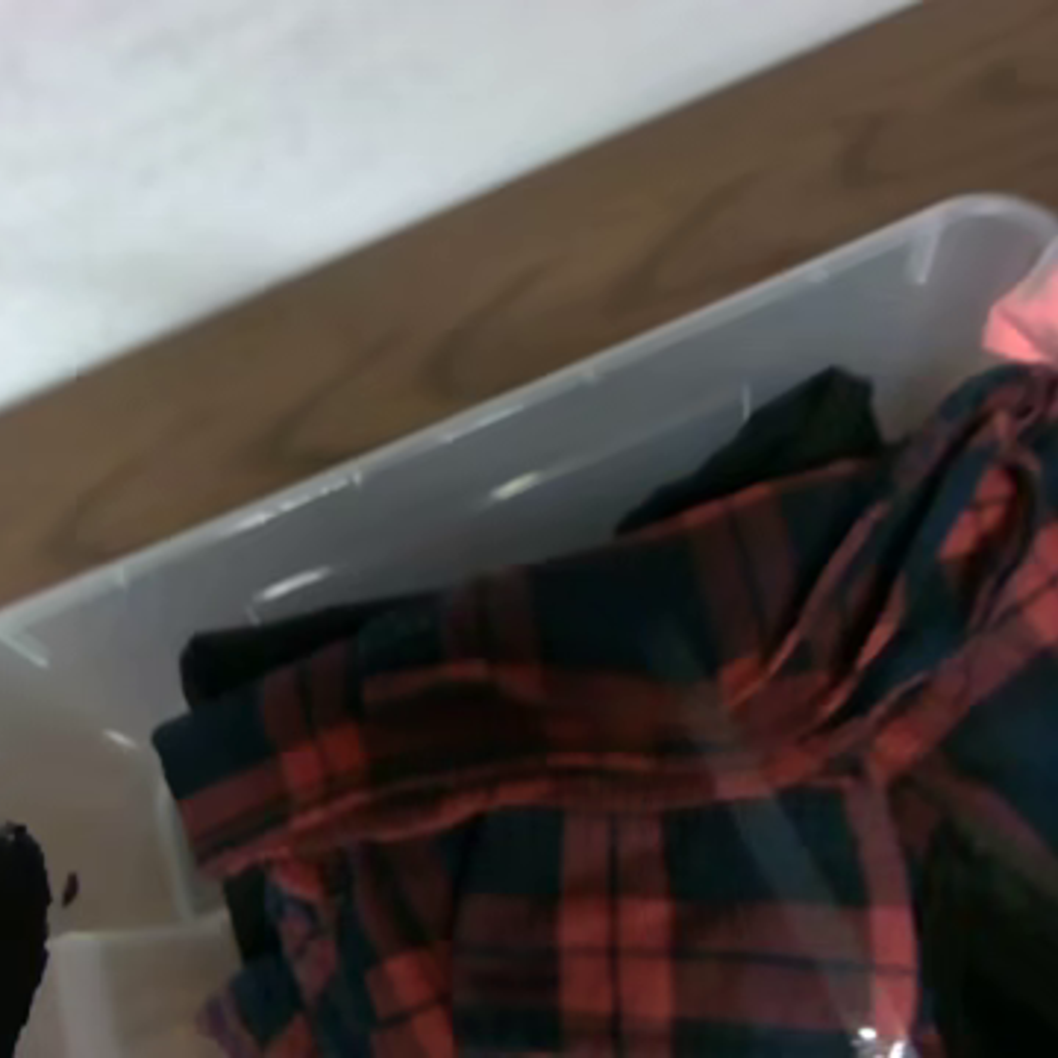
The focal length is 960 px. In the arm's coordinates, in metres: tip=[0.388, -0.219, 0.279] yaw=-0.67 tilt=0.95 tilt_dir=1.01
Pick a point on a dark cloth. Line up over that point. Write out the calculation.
Dark cloth: at (580, 792)
Where the gripper would land: (550, 970)
Gap right in the picture: about 0.009 m
Gap up in the picture: about 0.044 m
Picture right, in the arm's axes = (cos(yaw), sin(yaw)) = (cos(-0.67), sin(-0.67)) = (0.784, -0.621)
Picture up, in the arm's axes = (-sin(yaw), cos(yaw)) = (0.621, 0.784)
Move = gap right * picture right + gap up * picture up = 0.009 * (0.784, -0.621) + 0.044 * (0.621, 0.784) = (0.034, 0.029) m
New position = tip + move = (0.388, -0.219) + (0.034, 0.029) = (0.422, -0.190) m
Length of the move = sqrt(0.034^2 + 0.029^2) = 0.045 m
Lined up before moving (within 0.02 m)? 0.045 >= 0.02, so no
